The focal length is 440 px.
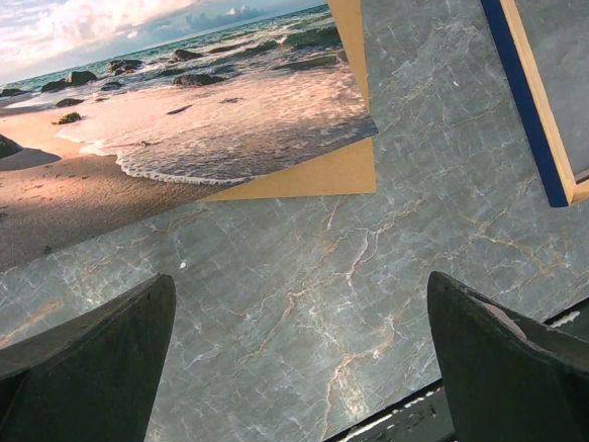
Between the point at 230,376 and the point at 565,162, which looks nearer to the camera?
the point at 230,376

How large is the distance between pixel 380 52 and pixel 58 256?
0.921 ft

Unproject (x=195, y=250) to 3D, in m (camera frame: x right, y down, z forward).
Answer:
(-0.069, 0.020, 0.305)

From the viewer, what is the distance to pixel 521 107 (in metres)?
0.382

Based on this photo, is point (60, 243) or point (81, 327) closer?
point (81, 327)

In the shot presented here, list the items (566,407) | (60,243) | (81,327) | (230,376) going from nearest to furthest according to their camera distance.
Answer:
1. (566,407)
2. (81,327)
3. (60,243)
4. (230,376)

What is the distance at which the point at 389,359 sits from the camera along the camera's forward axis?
1.110 feet

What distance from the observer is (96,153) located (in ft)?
0.942

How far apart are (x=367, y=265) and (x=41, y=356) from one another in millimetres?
277

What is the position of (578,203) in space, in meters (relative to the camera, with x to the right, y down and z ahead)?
(0.265, -0.016, 0.399)

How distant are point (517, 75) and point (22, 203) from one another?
0.394 meters

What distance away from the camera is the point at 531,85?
0.369 m

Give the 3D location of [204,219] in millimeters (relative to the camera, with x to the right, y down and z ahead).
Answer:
(-63, -1, 308)

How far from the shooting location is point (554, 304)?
0.385 m

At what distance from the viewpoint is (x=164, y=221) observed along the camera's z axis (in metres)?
0.300

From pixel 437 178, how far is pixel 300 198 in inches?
4.73

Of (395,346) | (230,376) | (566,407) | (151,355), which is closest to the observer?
(566,407)

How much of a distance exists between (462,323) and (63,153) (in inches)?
10.43

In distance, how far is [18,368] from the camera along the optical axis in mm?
74

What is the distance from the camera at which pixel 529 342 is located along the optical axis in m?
0.085

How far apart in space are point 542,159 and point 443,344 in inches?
12.59

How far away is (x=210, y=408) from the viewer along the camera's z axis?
301 millimetres

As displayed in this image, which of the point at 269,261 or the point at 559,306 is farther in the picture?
the point at 559,306
